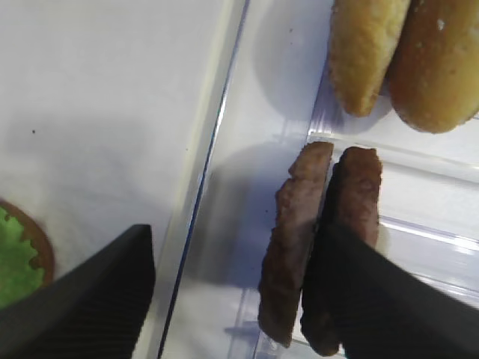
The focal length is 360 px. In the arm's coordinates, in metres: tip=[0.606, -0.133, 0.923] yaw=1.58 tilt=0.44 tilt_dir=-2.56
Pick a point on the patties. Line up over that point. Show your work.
Patties: pixel (318, 242)
Going straight down, the gripper lands at: (281, 206)
Error right in the picture ≈ 0.025 m
Error up in the picture ≈ -0.002 m
Picture right, in the arm's axes = (cos(yaw), sin(yaw)) = (cos(1.58), sin(1.58)) = (-0.009, 1.000)
Picture up, in the arm's axes = (-sin(yaw), cos(yaw)) = (-1.000, -0.009)
Move = error right × picture right + error up × picture up = 0.025 × (-0.009, 1.000) + (-0.002) × (-1.000, -0.009) = (0.002, 0.025) m
Target = tip + move = (0.606, -0.133) + (0.002, 0.025) = (0.608, -0.108) m
Distance to move = √(0.002² + 0.025²) = 0.025 m
Lined up before moving (within 0.02 m)? 0.025 ≥ 0.02, so no
